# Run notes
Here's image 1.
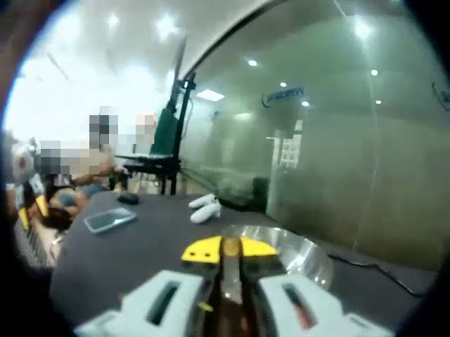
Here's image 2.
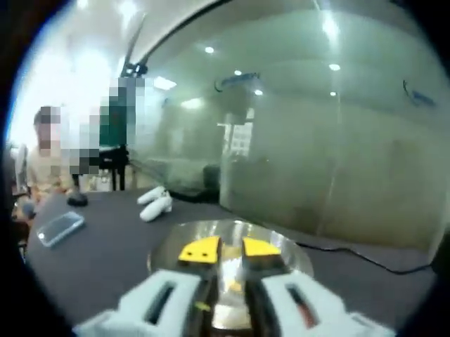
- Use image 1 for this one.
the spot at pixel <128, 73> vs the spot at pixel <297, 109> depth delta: 54 inches
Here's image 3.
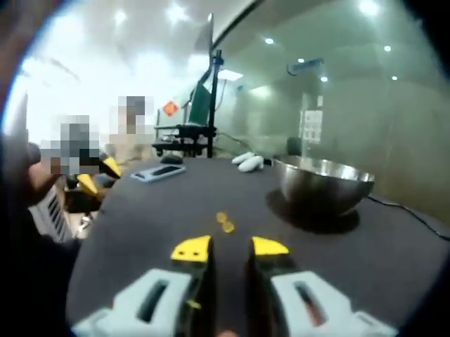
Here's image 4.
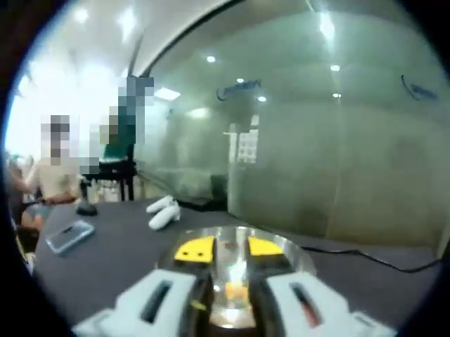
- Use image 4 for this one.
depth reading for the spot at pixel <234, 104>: 23 inches
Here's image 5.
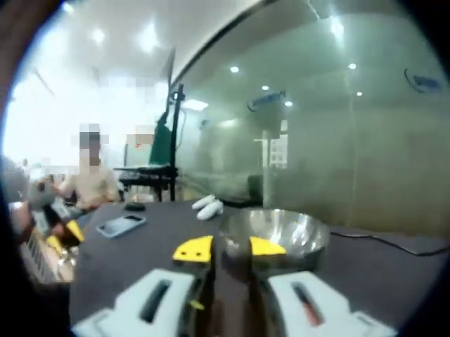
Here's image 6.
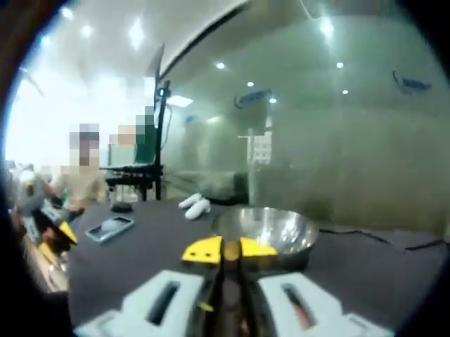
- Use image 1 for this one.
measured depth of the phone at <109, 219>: 12 inches
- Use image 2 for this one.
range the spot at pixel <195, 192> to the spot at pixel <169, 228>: 11 inches
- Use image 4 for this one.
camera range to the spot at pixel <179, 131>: 34 inches
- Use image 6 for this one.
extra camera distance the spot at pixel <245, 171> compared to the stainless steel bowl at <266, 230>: 17 inches
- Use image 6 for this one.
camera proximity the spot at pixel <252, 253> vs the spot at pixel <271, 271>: the spot at pixel <271, 271>
